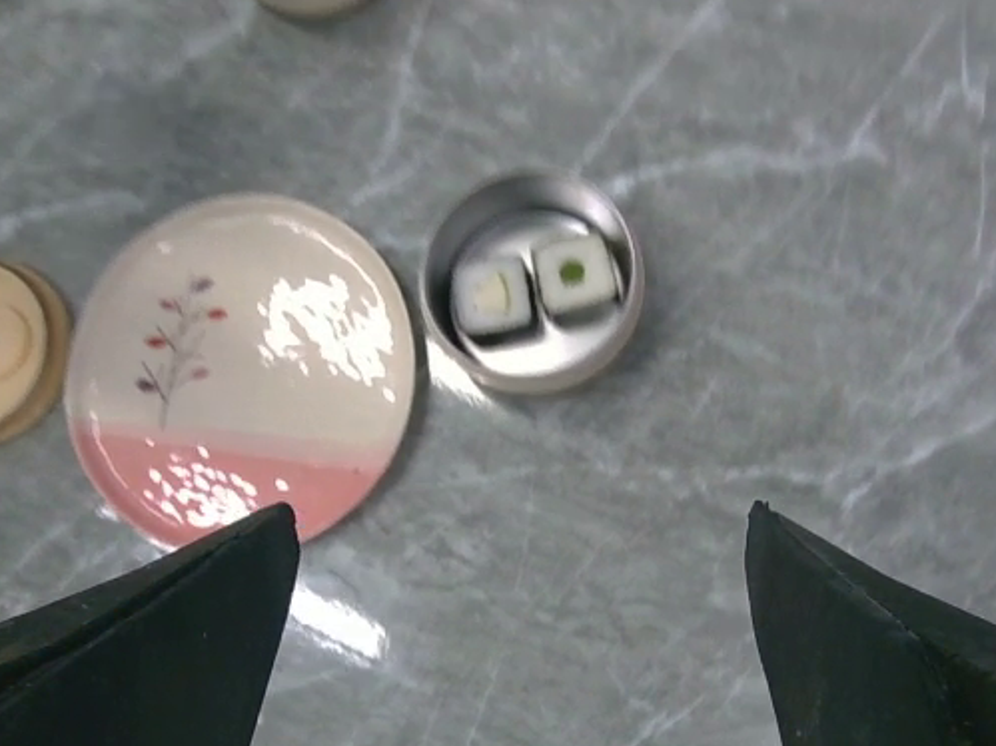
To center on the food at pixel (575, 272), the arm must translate right.
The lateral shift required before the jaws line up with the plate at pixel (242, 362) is 171 mm left.
